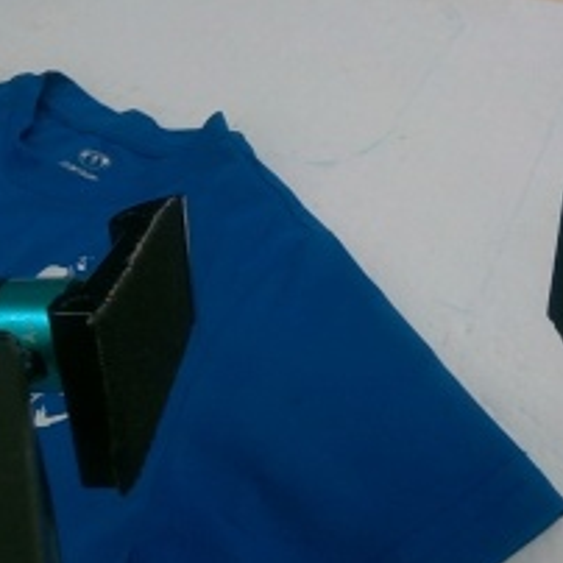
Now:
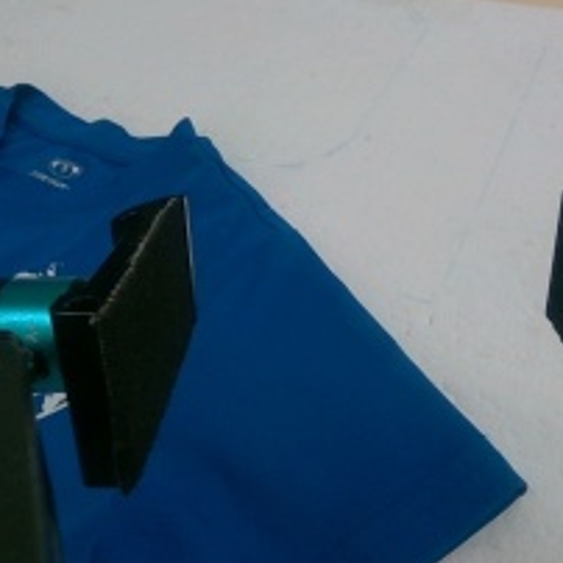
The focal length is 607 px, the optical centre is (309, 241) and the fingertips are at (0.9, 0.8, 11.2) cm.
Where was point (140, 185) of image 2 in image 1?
[172, 179]
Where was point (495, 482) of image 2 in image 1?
[537, 502]
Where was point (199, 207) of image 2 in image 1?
[230, 205]
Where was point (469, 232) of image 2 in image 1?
[508, 239]
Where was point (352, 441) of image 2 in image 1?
[389, 454]
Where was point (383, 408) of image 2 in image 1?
[420, 420]
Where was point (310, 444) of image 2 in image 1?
[345, 454]
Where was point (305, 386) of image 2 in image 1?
[340, 394]
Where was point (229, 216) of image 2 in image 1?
[262, 214]
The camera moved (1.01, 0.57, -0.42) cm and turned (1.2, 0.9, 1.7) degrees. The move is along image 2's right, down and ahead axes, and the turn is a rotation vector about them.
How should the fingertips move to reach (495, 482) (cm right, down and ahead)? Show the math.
Same point in image 1: (537, 502)
Lens distortion: small
Corrected for the turn = (537, 502) rotated by (-1.2, -0.9, -1.7) degrees = (536, 509)
Parallax in x = 536 - 495 = 41 px
Pixels from centre = 536 - 309 = 227 px
Depth = (focal length * move right - pixels from centre * move ahead) / parallax = (607 * 1.01 - 227 * (-0.42)) / 41 = (613.07 - (-95.34)) / 41 = 708.41 / 41 = 17.3 cm
Right of the camera = (x - centre x) * depth / focal length = (495 - 309) * 17.3 / 607 = 5.3 cm
Down from the camera = (y - centre y) * depth / focal length = (482 - 241) * 17.3 / 607 = 6.9 cm
Offset = (right, down, depth) - fingertips = (5.3, 6.9, 17.3) - (0.9, 0.8, 11.2) = (4.4, 6.1, 6.1) cm
Between the fingers? no
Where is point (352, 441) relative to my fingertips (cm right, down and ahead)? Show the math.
Same point in image 1: (389, 454)
Lens distortion: small
Corrected for the turn = (389, 454) rotated by (-1.2, -0.9, -1.7) degrees = (386, 466)
Parallax in x = 386 - 352 = 34 px
Pixels from centre = 386 - 309 = 77 px
Depth = (focal length * move right - pixels from centre * move ahead) / parallax = (607 * 1.01 - 77 * (-0.42)) / 34 = (613.07 - (-32.34)) / 34 = 645.41 / 34 = 19.0 cm
Right of the camera = (x - centre x) * depth / focal length = (352 - 309) * 19.0 / 607 = 1.3 cm
Down from the camera = (y - centre y) * depth / focal length = (441 - 241) * 19.0 / 607 = 6.3 cm
Offset = (right, down, depth) - fingertips = (1.3, 6.3, 19.0) - (0.9, 0.8, 11.2) = (0.4, 5.5, 7.8) cm
Between the fingers? no
